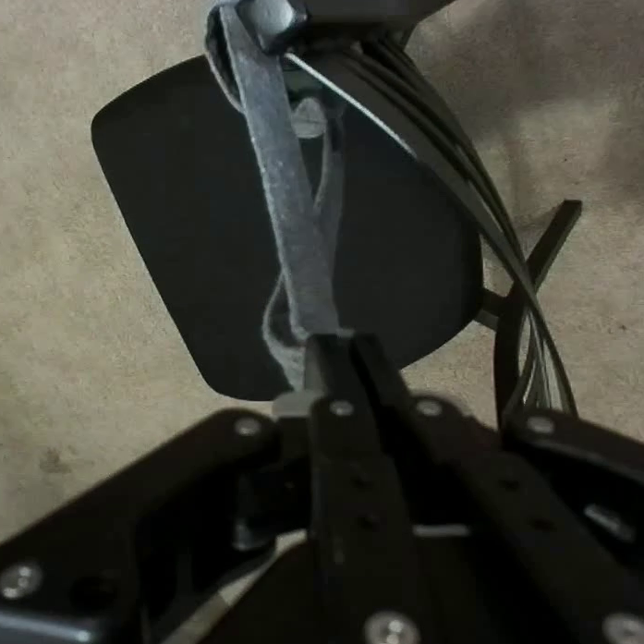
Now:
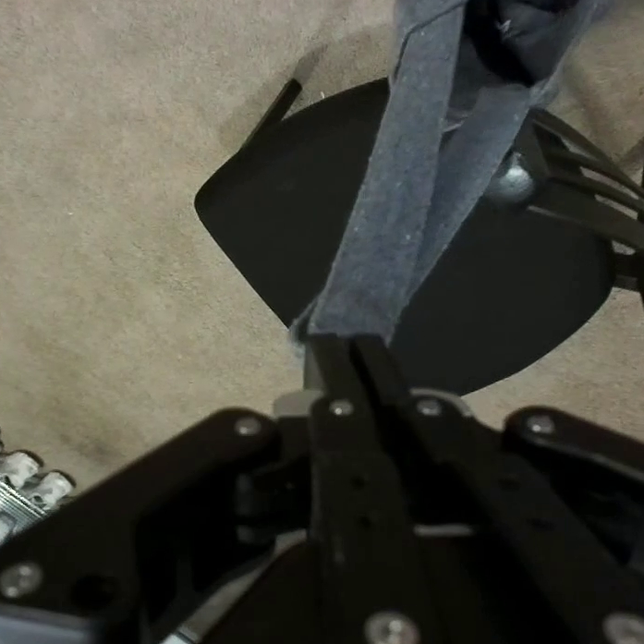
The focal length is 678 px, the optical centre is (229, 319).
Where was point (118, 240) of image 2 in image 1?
[39, 175]
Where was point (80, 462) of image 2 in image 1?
out of view
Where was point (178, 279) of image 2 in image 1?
[89, 232]
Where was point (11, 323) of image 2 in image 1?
out of view
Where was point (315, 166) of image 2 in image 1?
[211, 109]
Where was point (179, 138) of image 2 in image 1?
[123, 83]
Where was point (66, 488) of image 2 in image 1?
out of view
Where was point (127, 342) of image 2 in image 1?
[23, 285]
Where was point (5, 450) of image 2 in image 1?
out of view
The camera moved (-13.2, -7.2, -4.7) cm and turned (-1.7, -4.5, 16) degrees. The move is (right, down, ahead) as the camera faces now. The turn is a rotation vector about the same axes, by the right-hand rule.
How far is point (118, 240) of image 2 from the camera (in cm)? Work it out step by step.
Same point in image 1: (39, 175)
Lens distortion: small
Without the rotation = (39, 175) rotated by (1.7, 4.5, -16) degrees = (59, 207)
Disparity in x = 59 - 118 = -59 px
Pixels from centre = 59 - 229 = -170 px
Depth = (focal length * move right - pixels from centre * move ahead) / disparity = (678 * (-13.2) - (-170) * (-4.7)) / (-59) = (-8949.6 - 799) / (-59) = -9748.6 / (-59) = 165.2 cm
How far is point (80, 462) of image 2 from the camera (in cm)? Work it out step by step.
Same point in image 1: out of view, so can't triangulate
Depth ≈ 236.1 cm
